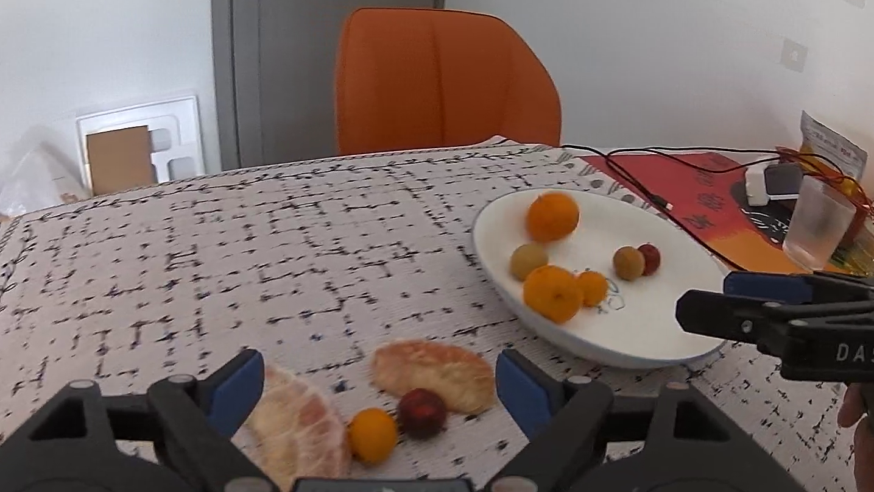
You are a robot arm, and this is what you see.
- If the small brown round fruit at (628,261) slid steadily leftward across the picture while the red fruit at (422,413) stayed put, would their side-to-side gap shrink at first?
- Yes.
- To help someone find the small brown round fruit at (628,261), should I tell them to look left of the red fruit at (422,413) in the image?
- No.
